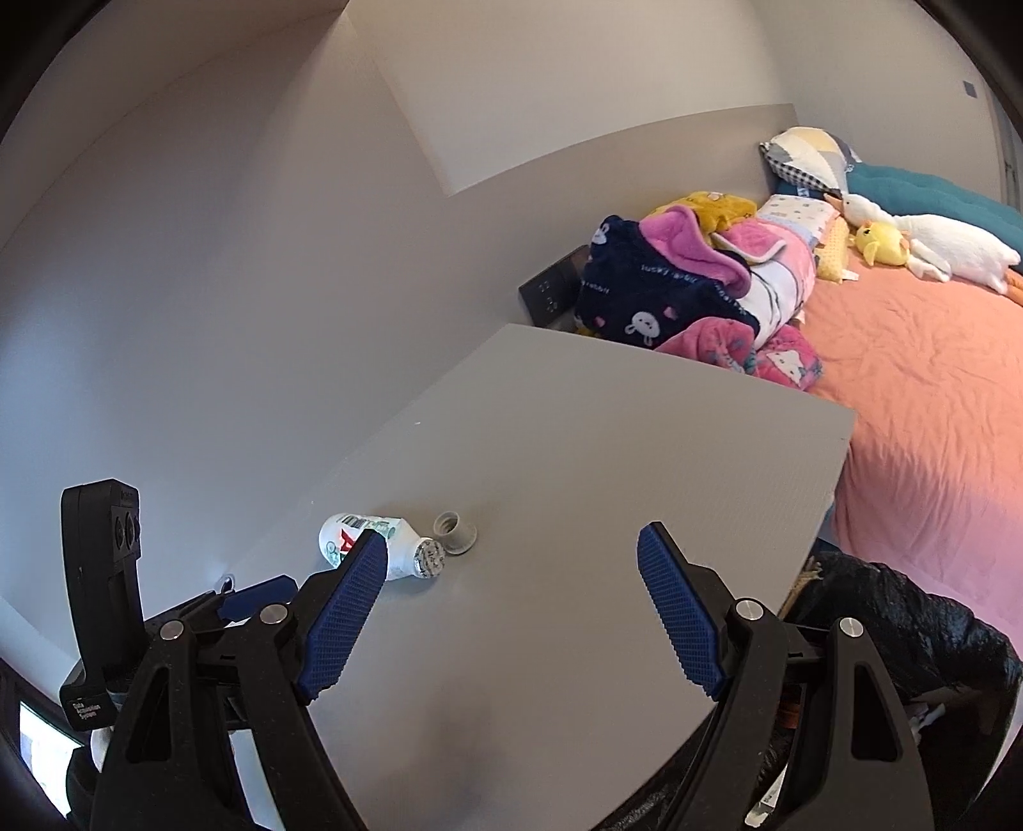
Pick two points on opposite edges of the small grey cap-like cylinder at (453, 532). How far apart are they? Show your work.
True size ≈ 3.7 cm
Edge pixels: (437, 516), (469, 548)
Size in the image = √((469 - 437)² + (548 - 516)²) = 45 px
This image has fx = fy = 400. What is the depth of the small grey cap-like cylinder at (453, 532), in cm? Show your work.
Distance from the camera = focal length · true size / size in the image = 400 · 3.7 / 45 = 32.9 cm
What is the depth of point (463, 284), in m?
0.532
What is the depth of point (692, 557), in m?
0.234
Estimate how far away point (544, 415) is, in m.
0.400
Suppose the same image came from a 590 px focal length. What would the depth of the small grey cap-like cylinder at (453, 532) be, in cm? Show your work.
Distance from the camera = focal length · true size / size in the image = 590 · 3.7 / 45 = 48.5 cm
